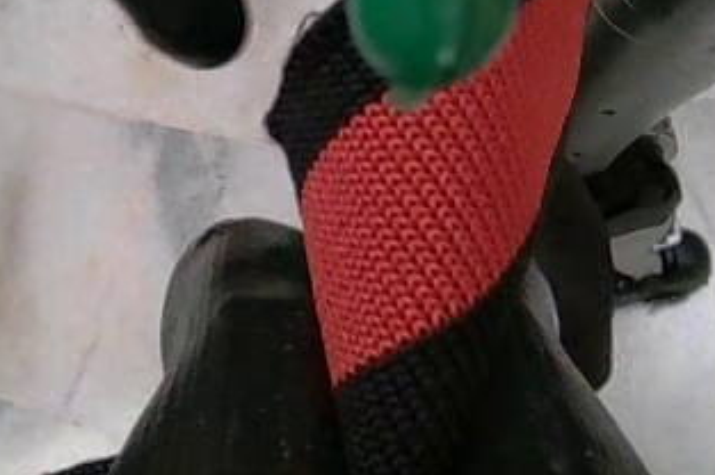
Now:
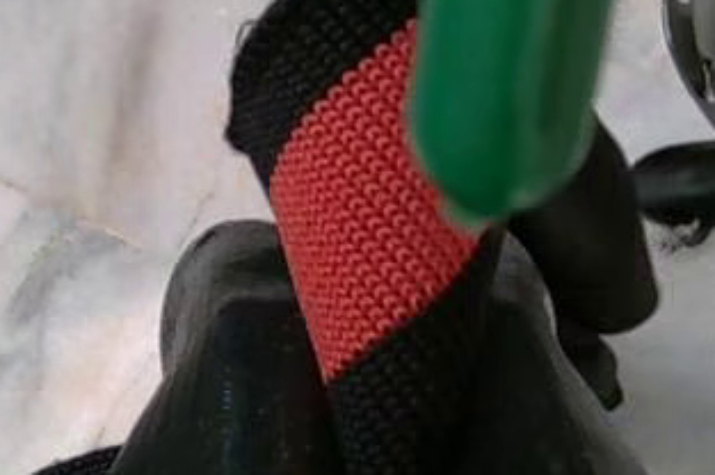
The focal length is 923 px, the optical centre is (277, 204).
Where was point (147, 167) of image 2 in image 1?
[27, 326]
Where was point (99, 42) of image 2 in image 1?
out of view
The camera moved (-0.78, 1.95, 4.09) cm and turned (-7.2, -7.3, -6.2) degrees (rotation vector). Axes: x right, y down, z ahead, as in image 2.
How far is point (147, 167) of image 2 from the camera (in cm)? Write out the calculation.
Match in image 1: (27, 326)
Lens distortion: small
Corrected for the turn = (27, 326) rotated by (7.2, 7.3, 6.2) degrees = (146, 187)
Parallax in y = 187 - 167 = 20 px
Pixels from centre = 187 - 204 = -17 px
Depth = (focal length × move down - pixels from centre × move ahead) / parallax = (923 × 1.95 - (-17) × 4.09) / 20 = (1799.85 - (-69.53)) / 20 = 1869.38 / 20 = 93.5 cm
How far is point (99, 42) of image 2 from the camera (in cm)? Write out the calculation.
Match in image 1: out of view, so can't triangulate
Depth ≈ 100.6 cm
